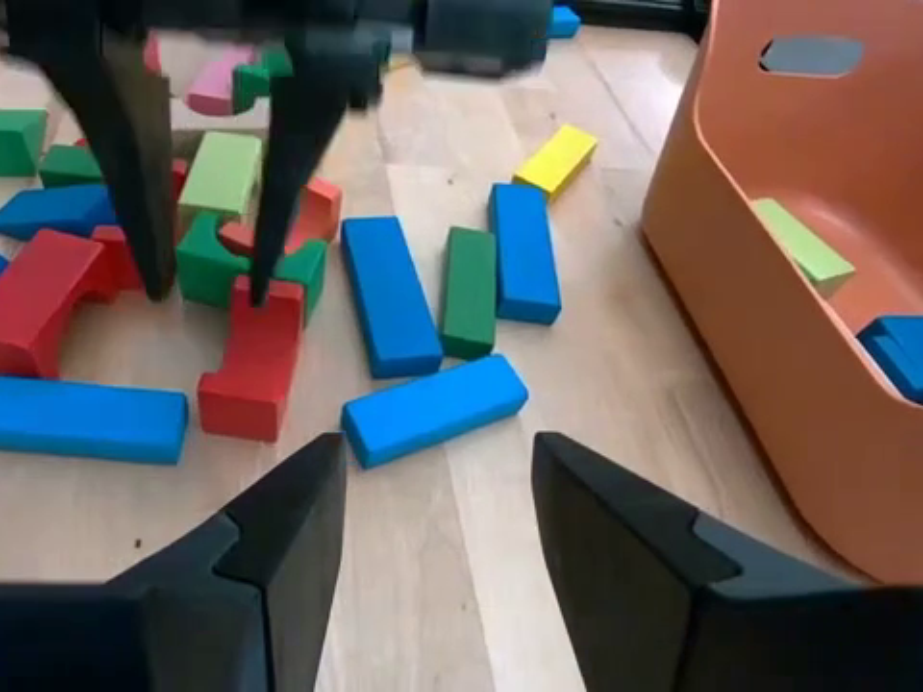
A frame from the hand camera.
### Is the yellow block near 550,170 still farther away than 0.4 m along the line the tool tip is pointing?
No.

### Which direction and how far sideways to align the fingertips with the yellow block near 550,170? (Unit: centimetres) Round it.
9 cm right.

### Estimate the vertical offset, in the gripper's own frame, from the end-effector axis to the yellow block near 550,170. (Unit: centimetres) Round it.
3 cm up.

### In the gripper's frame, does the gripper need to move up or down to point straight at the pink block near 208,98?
Up.

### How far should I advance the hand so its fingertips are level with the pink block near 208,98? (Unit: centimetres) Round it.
29 cm.

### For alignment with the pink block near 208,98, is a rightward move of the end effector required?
No.

